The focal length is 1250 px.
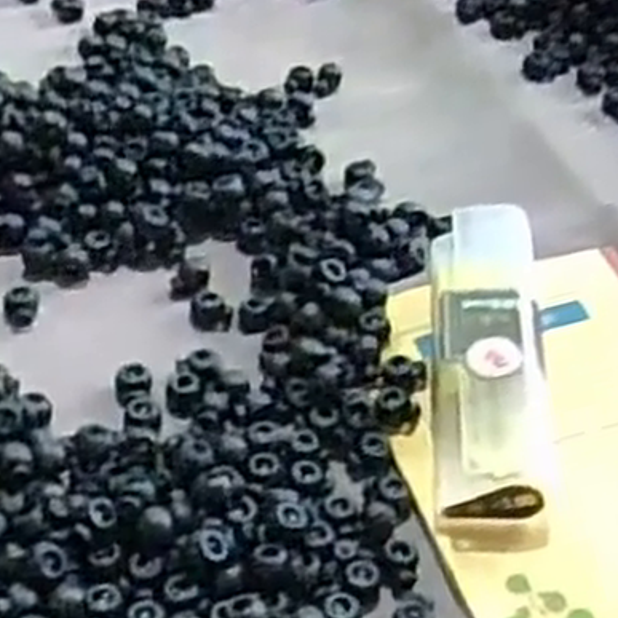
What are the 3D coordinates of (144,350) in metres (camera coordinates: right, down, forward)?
(-0.073, 0.018, 0.557)

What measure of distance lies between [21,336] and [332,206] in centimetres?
16.0

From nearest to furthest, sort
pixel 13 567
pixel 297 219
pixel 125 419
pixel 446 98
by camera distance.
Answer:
pixel 13 567 → pixel 125 419 → pixel 297 219 → pixel 446 98

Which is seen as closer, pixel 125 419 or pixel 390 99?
pixel 125 419

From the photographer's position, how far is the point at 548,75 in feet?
2.332

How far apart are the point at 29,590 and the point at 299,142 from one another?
304mm

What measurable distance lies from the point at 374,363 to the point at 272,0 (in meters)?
0.339

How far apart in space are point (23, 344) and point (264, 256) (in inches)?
4.70

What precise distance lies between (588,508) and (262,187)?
224mm

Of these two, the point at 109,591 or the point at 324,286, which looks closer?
the point at 109,591

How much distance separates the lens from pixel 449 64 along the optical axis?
73.4 centimetres

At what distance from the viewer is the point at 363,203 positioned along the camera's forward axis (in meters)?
0.617

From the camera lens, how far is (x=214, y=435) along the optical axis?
51.2cm

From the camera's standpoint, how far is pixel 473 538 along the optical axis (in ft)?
1.579

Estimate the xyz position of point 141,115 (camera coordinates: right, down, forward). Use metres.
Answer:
(-0.086, -0.099, 0.641)

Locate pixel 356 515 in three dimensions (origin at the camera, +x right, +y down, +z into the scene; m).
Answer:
(0.019, 0.079, 0.486)

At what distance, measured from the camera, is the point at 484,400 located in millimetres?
492

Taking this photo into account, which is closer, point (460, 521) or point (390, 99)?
point (460, 521)

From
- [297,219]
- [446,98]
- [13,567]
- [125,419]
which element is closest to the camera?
[13,567]

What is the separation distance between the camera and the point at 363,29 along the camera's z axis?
2.516ft

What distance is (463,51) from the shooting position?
2.421 ft

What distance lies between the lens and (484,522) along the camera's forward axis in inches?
18.92

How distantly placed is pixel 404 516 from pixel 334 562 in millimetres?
37
